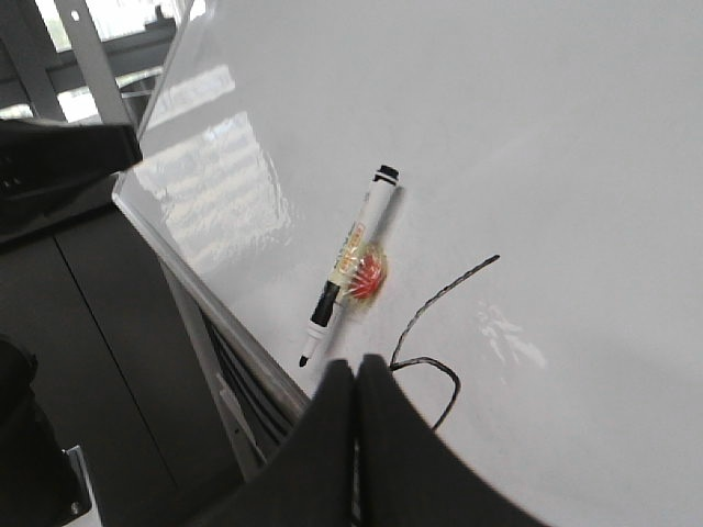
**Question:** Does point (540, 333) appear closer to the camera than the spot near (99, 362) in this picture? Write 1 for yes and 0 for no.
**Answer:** 1

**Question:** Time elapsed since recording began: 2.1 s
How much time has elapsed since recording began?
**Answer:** The time elapsed since recording began is 2.1 seconds.

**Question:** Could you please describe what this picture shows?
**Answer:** A marker without its cap, a small red item in clear wrapping and a dark, thin, bent strand lie on a glossy pale surface, with dark gripper parts visible at the edges of the view.

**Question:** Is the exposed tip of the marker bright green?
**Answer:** No, the tip is black.

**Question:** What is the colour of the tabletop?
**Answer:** White

